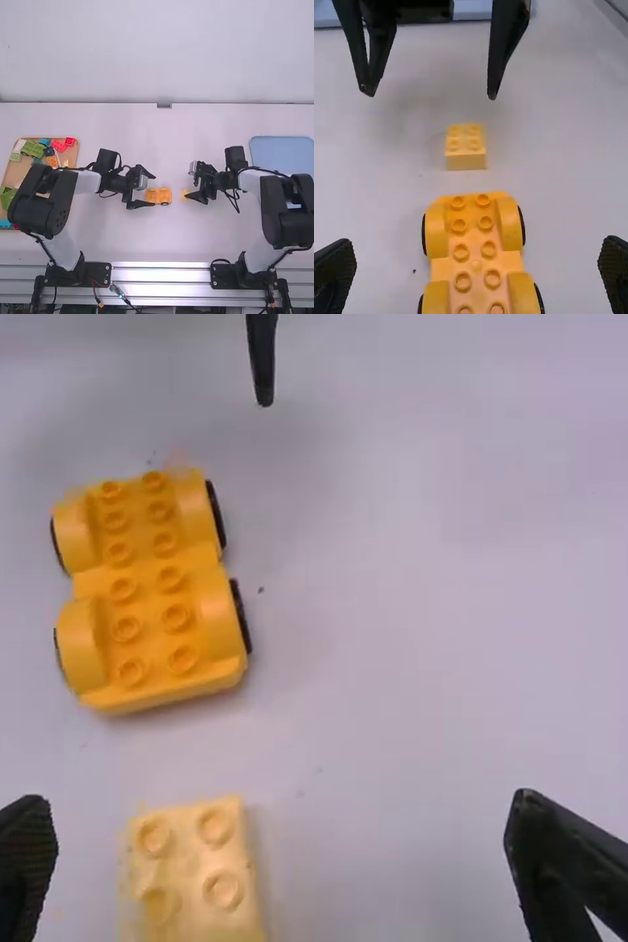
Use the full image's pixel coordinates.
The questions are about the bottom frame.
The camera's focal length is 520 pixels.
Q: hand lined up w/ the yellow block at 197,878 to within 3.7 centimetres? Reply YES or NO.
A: NO.
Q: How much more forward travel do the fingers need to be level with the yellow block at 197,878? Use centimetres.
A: Approx. 2.2 centimetres.
